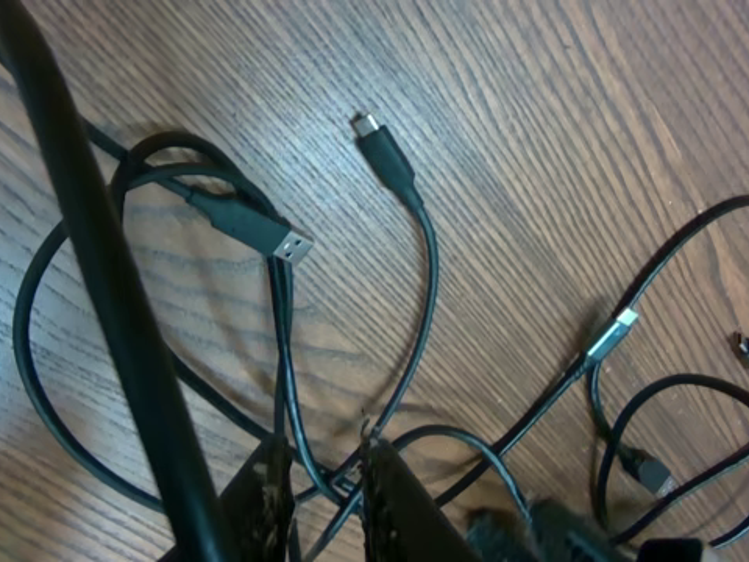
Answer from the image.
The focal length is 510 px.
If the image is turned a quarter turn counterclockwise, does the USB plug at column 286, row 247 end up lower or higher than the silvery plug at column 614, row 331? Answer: Lower
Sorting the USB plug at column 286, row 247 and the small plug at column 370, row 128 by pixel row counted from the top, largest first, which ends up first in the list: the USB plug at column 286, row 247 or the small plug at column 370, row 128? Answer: The USB plug
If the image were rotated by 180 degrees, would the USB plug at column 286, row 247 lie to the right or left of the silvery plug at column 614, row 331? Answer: Right
